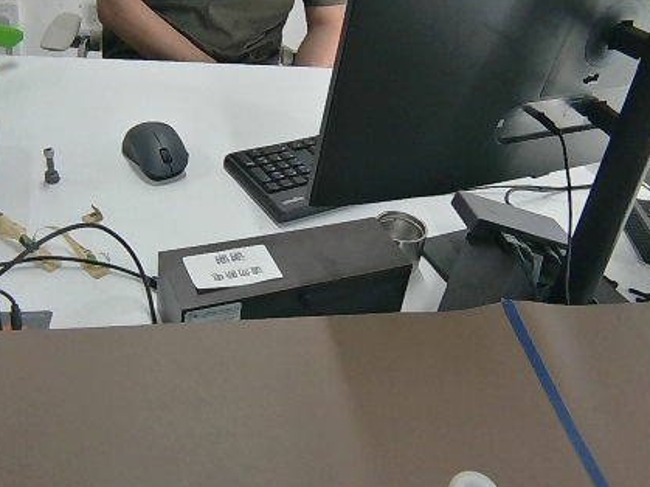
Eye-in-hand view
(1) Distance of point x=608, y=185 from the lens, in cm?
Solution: 65.2 centimetres
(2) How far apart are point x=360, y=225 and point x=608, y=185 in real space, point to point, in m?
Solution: 0.236 metres
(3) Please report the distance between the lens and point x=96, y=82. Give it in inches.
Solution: 40.5 inches
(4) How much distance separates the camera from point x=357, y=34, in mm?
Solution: 517 millimetres
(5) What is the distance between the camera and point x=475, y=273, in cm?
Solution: 73.2 centimetres
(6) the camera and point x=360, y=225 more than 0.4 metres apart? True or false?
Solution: True
